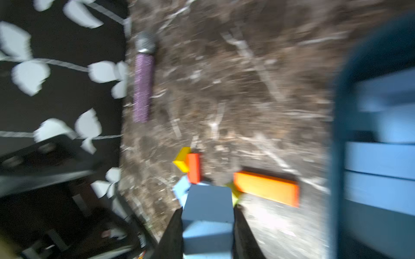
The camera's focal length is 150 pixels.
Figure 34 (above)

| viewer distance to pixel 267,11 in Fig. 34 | 22.3 cm |
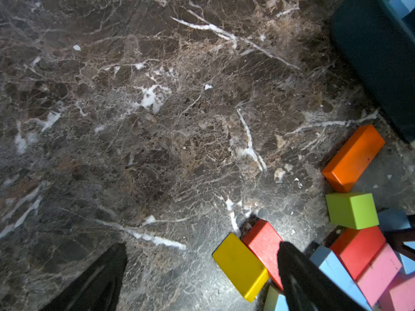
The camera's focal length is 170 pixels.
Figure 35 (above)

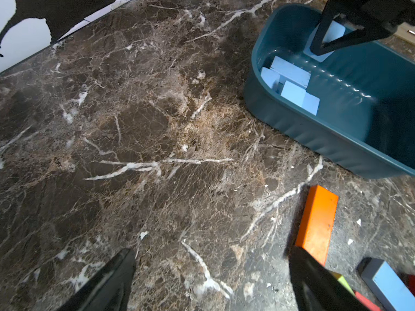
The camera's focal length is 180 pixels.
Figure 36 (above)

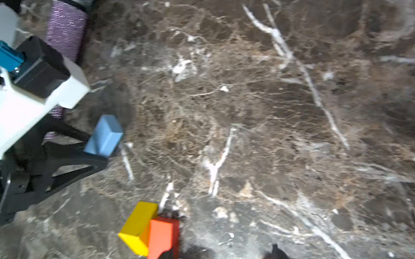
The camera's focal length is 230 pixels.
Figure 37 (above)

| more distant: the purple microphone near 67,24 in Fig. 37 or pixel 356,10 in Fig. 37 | the purple microphone near 67,24 in Fig. 37 |
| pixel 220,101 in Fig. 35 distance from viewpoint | 19.4 cm |
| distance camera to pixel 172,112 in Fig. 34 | 38.2 cm |
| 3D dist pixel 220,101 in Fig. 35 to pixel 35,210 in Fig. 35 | 19.4 cm |
